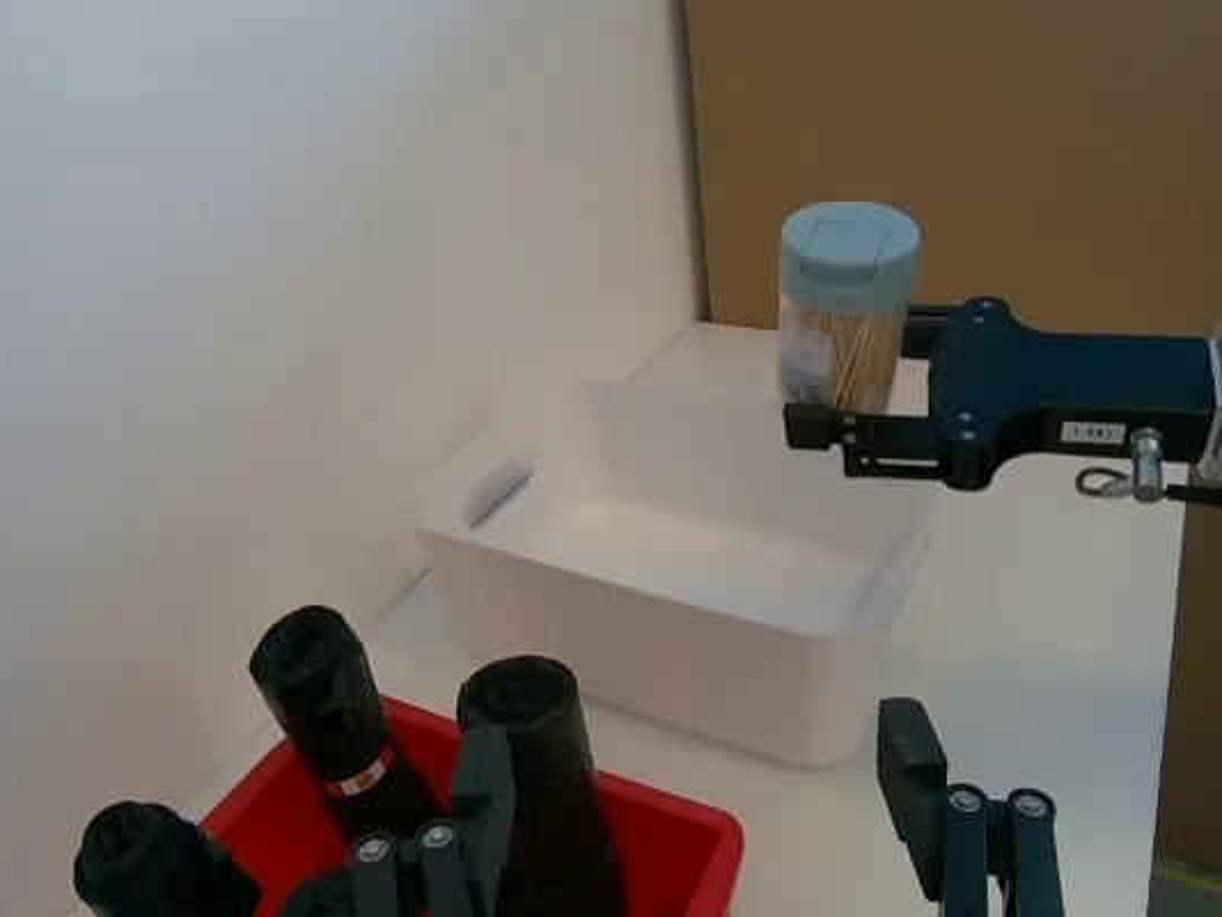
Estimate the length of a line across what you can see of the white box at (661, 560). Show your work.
Real size ~ 21.7 cm
Endpoints: (614, 704), (717, 395)
Apparent size = sqrt((717 - 614)**2 + (704 - 395)**2) = 326 px
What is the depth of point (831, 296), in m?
0.323
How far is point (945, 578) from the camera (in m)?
0.617
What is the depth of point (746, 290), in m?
0.969
